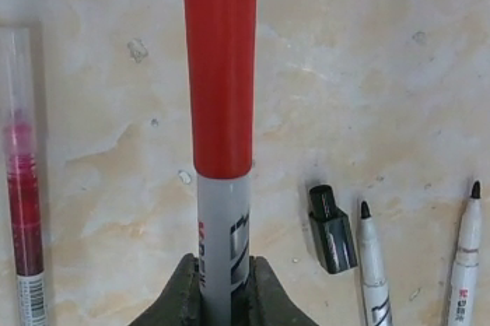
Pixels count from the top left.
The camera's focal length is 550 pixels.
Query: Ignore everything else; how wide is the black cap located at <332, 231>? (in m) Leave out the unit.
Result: 0.014
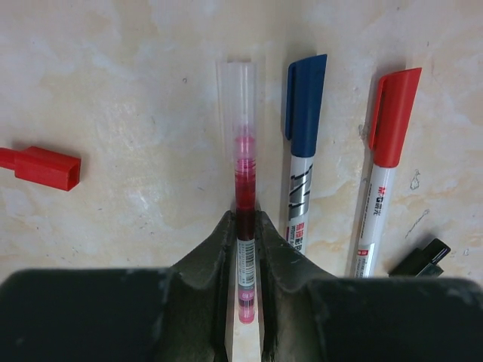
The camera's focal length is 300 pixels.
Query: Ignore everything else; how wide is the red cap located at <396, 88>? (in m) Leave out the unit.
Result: 0.014
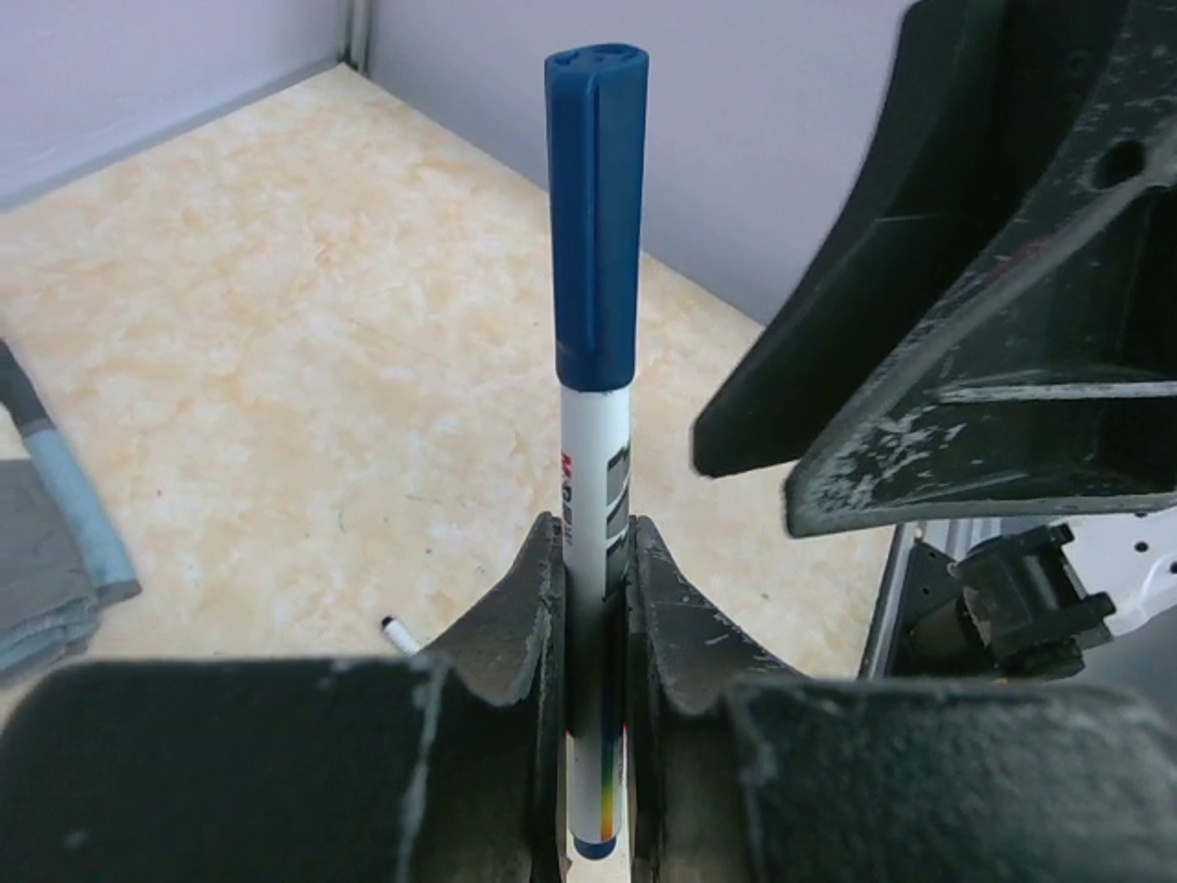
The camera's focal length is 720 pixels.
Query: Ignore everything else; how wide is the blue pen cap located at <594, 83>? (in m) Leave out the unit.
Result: 0.011
